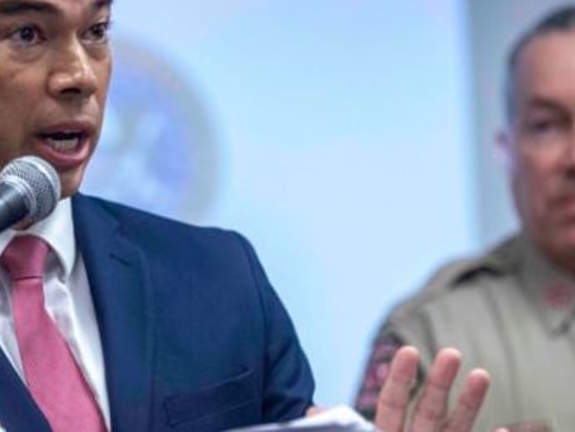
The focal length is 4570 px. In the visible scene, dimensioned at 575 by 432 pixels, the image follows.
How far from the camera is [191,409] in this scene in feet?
17.4

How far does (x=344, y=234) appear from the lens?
860cm

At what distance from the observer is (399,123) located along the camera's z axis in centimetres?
869

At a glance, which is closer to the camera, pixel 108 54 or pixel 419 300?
pixel 108 54

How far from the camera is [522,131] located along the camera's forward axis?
835 centimetres

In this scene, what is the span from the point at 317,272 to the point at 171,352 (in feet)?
10.5

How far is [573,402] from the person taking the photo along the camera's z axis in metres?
7.82

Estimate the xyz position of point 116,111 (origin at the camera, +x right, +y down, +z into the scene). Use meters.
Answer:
(-0.32, -0.20, 8.51)

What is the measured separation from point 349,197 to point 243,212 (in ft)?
0.74

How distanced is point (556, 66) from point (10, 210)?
3928mm

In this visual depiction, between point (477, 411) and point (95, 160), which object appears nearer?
point (477, 411)

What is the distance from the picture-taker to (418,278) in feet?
28.3

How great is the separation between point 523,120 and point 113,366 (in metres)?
3.19

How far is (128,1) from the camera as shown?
334 inches

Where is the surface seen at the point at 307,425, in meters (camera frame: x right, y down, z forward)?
(0.02, 0.19, 4.18)

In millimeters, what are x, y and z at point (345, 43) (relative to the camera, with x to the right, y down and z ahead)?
(112, -329, 8755)

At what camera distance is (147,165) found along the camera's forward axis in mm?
8497

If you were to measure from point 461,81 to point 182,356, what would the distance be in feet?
11.3

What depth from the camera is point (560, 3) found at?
964cm

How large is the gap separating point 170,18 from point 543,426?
126cm

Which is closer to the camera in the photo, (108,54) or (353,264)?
(108,54)
